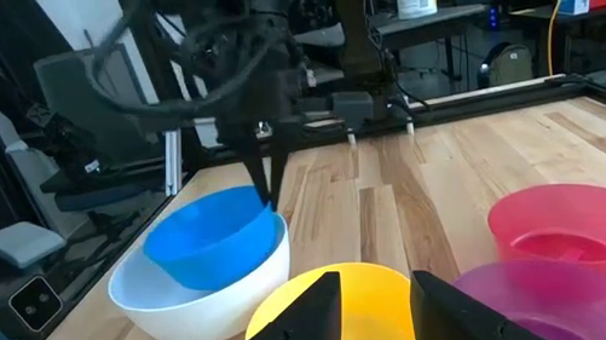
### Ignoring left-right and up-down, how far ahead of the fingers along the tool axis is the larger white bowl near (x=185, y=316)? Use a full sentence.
Looking down the gripper's axis, the fingertips are behind the larger white bowl near (x=185, y=316) by 0.150 m.

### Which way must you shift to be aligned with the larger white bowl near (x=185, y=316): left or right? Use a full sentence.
Relative to my fingers, the larger white bowl near (x=185, y=316) is on my left.

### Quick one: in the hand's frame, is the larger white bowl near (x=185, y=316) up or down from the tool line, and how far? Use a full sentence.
According to the wrist camera, the larger white bowl near (x=185, y=316) sits relative to the claw's center line at 0.114 m down.

